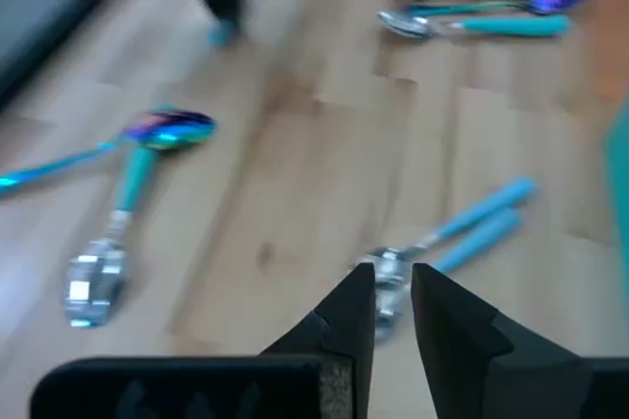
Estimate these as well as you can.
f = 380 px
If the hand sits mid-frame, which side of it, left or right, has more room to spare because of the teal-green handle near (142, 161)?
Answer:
Right.
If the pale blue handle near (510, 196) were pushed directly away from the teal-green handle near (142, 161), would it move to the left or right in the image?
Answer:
Right.
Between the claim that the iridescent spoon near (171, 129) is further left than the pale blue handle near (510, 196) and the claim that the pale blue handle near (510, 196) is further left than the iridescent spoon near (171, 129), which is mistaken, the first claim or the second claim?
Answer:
The second claim.
